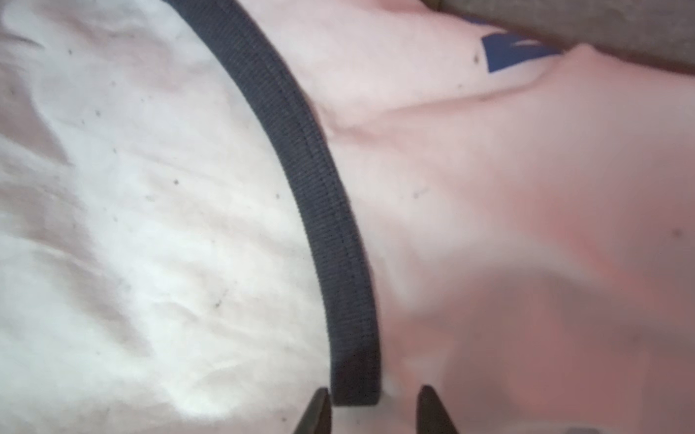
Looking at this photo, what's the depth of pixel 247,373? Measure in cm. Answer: About 11.6 centimetres.
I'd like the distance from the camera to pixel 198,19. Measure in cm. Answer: The depth is 12.5 centimetres.
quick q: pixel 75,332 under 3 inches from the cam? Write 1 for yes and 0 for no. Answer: 0
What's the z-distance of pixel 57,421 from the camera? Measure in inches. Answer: 4.5 inches from the camera.
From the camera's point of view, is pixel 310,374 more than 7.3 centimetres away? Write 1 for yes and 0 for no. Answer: 1
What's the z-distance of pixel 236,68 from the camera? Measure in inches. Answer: 4.7 inches, roughly.
